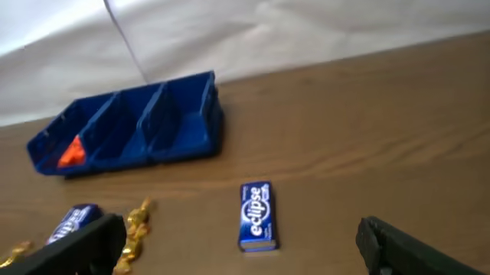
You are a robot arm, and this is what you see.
To aim the arm at the blue pack located at [257, 240], jog it 1.2 centimeters right and 12.9 centimeters down.
Looking down the gripper's axis, the fingertips are behind the blue pack located at [257, 240] by 9.7 centimeters.
